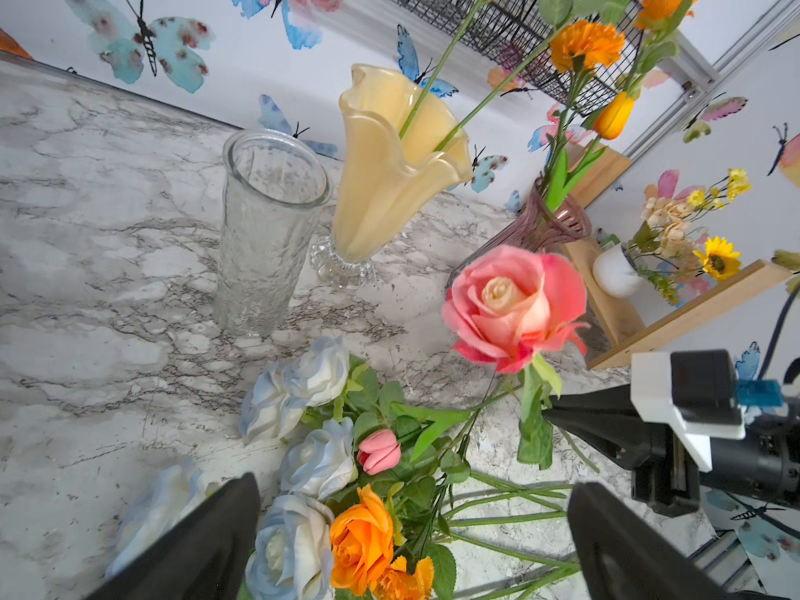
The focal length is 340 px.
1. Suppose the pink rose at (516,296) were placed in the orange bloom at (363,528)'s spot. Would it appear larger in the camera image than it does now?
No.
2. A mislabeled point sits on the pink rose at (516,296) although it was supposed to mark the orange bloom. Is the mistake an offset to the left or right?
Right.
3. If you extend the line from the orange bloom through the pink rose at (516,296) beyond the pink rose at (516,296), does it keep heading right or left horizontally?
Right.
4. Suppose a lens blur is added that grows stronger with distance from the camera. Which of the pink rose at (516,296) or the orange bloom would be less blurred?
The pink rose.
5. If the screen darkens row by row starting at the top, which of the pink rose at (516,296) or the orange bloom goes dark first?
The pink rose.
6. Cropping slivers off the image's upper edge, which object is lost sooner, the pink rose at (516,296) or the orange bloom?
The pink rose.
